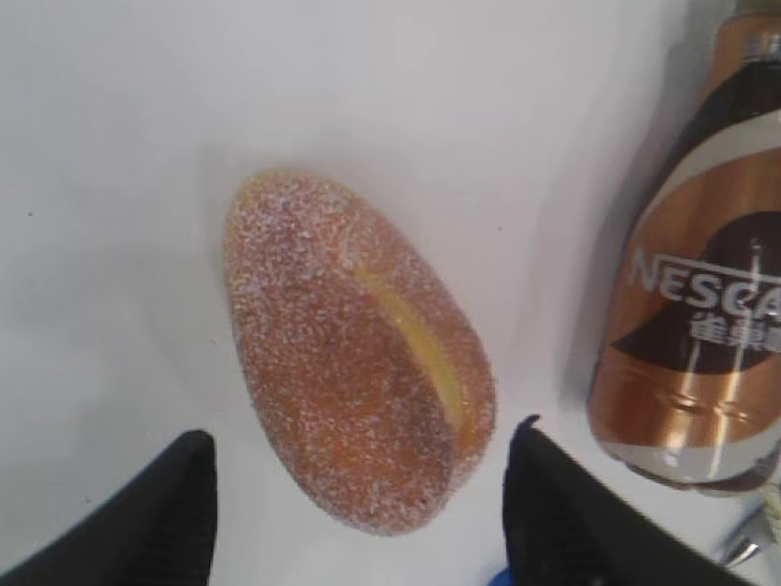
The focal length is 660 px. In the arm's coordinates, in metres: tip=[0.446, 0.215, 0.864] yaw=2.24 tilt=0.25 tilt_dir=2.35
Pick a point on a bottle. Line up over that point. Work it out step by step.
Bottle: pixel (687, 388)
Spot straight below the gripper: (322, 387)
Error right in the picture ≈ 0.107 m
Error up in the picture ≈ -0.016 m
Picture right, in the arm's axes = (cos(yaw), sin(yaw)) = (cos(2.24), sin(2.24)) = (-0.620, 0.784)
Picture up, in the arm's axes = (-sin(yaw), cos(yaw)) = (-0.784, -0.620)
Move = error right × picture right + error up × picture up = 0.107 × (-0.620, 0.784) + (-0.016) × (-0.784, -0.620) = (-0.054, 0.094) m
New position = tip + move = (0.446, 0.215) + (-0.054, 0.094) = (0.392, 0.309) m
Length of the move = √((-0.054)² + 0.094²) = 0.108 m
Lined up before the move (within 0.02 m)? 0.108 ≥ 0.02, so no
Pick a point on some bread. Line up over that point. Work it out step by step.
Bread: pixel (366, 365)
Spot straight below the gripper: (322, 387)
Error right in the picture ≈ 0.011 m
Error up in the picture ≈ 0.004 m
Picture right, in the arm's axes = (cos(yaw), sin(yaw)) = (cos(2.24), sin(2.24)) = (-0.620, 0.784)
Picture up, in the arm's axes = (-sin(yaw), cos(yaw)) = (-0.784, -0.620)
Move = error right × picture right + error up × picture up = 0.011 × (-0.620, 0.784) + 0.004 × (-0.784, -0.620) = (-0.010, 0.006) m
New position = tip + move = (0.446, 0.215) + (-0.010, 0.006) = (0.436, 0.221) m
Length of the move = √((-0.010)² + 0.006²) = 0.012 m
Lined up before the move (within 0.02 m)? 0.012 < 0.02, so yes
